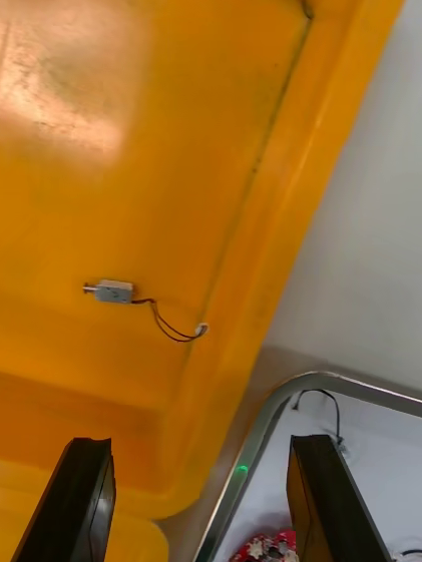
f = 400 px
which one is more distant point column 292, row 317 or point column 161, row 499 point column 292, row 317
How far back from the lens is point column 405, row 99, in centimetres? 23.2 centimetres
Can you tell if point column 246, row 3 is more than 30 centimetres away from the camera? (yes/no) no
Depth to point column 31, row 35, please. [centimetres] 20.2 centimetres
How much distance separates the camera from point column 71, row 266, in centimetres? 23.8 centimetres
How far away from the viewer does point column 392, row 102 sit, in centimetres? 23.2 centimetres
